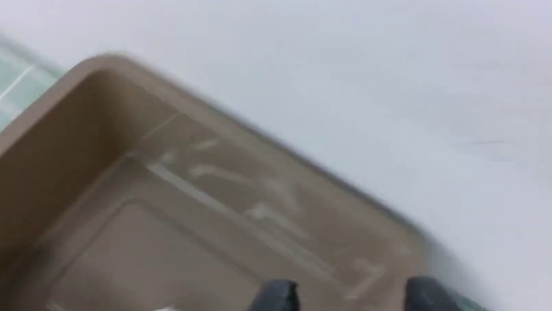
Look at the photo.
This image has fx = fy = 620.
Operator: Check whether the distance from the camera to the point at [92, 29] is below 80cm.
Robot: yes
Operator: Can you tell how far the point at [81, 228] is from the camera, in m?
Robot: The camera is 0.537m from the point at [81, 228].
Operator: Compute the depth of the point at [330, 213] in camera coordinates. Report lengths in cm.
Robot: The depth is 45.0cm.
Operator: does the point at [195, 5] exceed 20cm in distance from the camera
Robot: yes
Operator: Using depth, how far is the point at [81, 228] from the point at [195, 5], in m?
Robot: Estimated: 0.242m.
